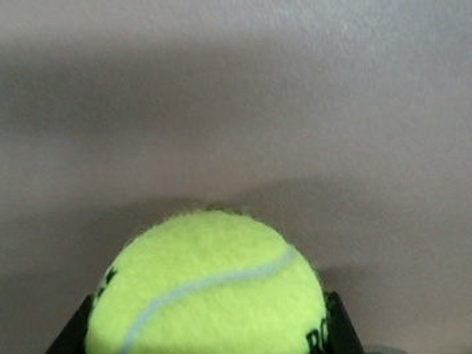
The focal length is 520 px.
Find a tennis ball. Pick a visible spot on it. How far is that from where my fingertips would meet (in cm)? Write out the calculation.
Where the fingertips would meet: pixel (213, 316), depth ~ 16.4 cm
Tennis ball: pixel (207, 338), depth ~ 11.6 cm
Ahead = object depth - fingertip depth = 11.6 - 16.4 = -4.8 cm
Right of the fingertips ~ 0.2 cm
Down from the fingertips ~ -1.2 cm
Total distance = sqrt(ahead**2 + right**2 + down**2) = sqrt((-4.8)**2 + 0.2**2 + (-1.2)**2) = 5.0 cm
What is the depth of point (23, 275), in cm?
16.4
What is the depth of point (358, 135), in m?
0.161
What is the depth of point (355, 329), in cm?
17.1
